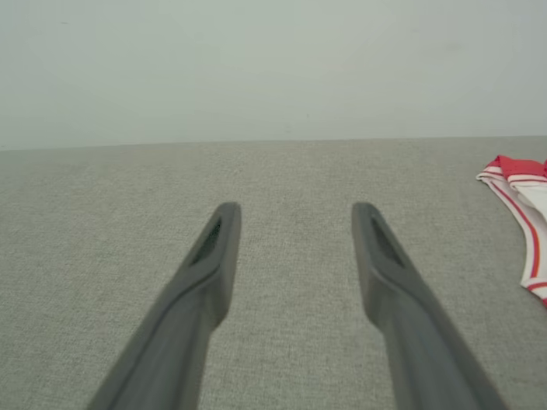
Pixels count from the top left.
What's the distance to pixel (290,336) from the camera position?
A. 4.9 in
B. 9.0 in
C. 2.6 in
B

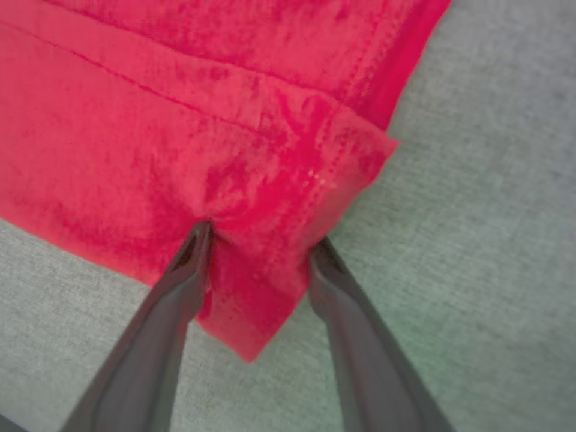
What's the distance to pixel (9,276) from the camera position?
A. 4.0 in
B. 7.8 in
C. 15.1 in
A

